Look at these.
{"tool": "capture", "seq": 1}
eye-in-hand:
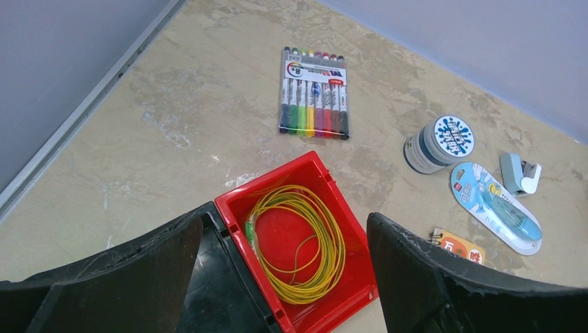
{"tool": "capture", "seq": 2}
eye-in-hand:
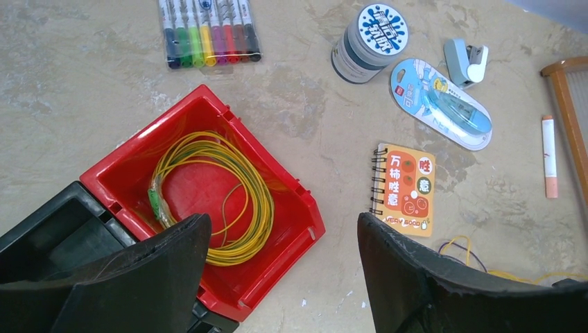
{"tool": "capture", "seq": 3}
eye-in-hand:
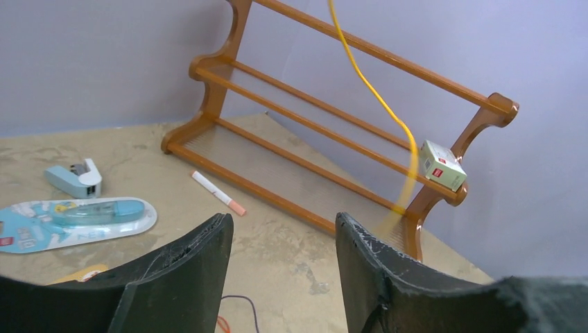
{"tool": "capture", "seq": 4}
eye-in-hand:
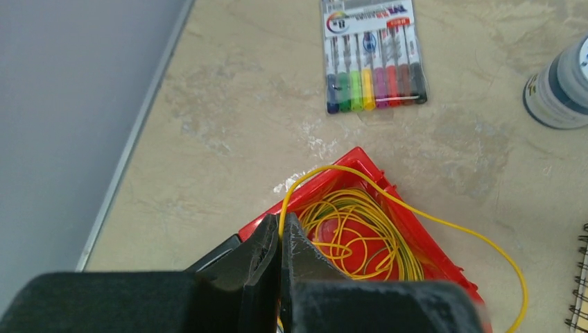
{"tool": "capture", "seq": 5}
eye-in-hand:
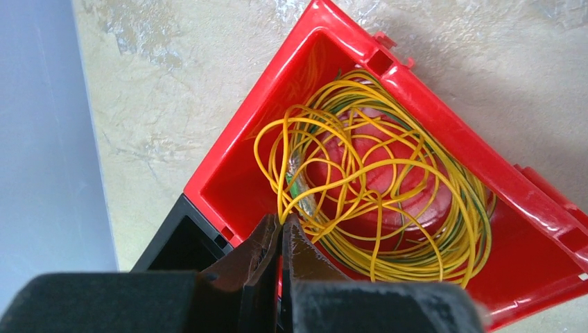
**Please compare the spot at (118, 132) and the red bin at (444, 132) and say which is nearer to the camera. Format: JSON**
{"answer": "red bin at (444, 132)"}

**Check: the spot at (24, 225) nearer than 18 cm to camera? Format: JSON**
{"answer": false}

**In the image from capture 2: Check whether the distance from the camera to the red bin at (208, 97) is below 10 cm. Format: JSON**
{"answer": false}

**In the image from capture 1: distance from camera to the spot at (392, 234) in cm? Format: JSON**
{"answer_cm": 11.2}

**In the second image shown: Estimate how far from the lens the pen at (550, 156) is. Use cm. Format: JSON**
{"answer_cm": 42.9}

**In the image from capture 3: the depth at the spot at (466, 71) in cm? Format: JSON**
{"answer_cm": 60.3}

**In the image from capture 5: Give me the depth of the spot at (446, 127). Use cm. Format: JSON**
{"answer_cm": 10.4}

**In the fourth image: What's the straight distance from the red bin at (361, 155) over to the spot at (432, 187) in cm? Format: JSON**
{"answer_cm": 10.5}

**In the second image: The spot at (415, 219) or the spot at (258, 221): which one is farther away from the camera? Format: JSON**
{"answer": "spot at (415, 219)"}

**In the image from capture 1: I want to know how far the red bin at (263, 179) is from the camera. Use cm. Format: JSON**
{"answer_cm": 30.6}

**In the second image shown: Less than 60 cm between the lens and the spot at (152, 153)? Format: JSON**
{"answer": true}

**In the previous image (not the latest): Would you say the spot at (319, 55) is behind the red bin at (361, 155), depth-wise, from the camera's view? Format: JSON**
{"answer": true}

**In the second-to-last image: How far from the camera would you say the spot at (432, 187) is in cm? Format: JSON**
{"answer_cm": 29.0}

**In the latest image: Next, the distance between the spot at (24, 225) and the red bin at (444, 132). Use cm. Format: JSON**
{"answer_cm": 40.6}

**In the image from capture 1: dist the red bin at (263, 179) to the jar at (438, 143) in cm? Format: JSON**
{"answer_cm": 23.0}

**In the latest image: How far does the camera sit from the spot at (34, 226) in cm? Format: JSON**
{"answer_cm": 32.0}

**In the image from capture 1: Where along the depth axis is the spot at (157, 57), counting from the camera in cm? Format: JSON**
{"answer_cm": 40.9}

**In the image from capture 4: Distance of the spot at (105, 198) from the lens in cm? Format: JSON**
{"answer_cm": 38.3}

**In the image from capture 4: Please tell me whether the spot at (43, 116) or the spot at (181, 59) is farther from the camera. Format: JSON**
{"answer": "spot at (181, 59)"}

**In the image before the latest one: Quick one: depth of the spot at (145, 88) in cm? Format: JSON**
{"answer_cm": 40.1}

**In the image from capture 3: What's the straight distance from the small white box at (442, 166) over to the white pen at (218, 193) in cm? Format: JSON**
{"answer_cm": 36.2}

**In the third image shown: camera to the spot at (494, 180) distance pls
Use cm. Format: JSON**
{"answer_cm": 61.4}

